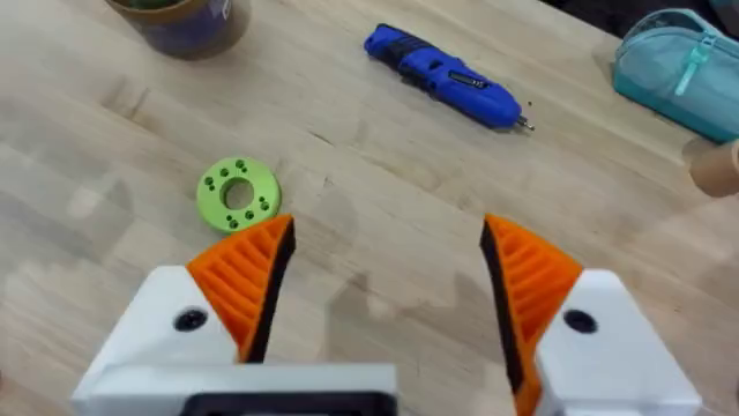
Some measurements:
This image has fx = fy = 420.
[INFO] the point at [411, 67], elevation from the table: 3 cm.
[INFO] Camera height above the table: 49 cm.
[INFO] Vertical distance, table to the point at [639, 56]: 6 cm.
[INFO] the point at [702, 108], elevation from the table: 5 cm.
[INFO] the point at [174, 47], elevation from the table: 2 cm.
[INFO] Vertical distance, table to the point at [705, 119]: 3 cm.
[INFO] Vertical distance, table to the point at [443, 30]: 0 cm.
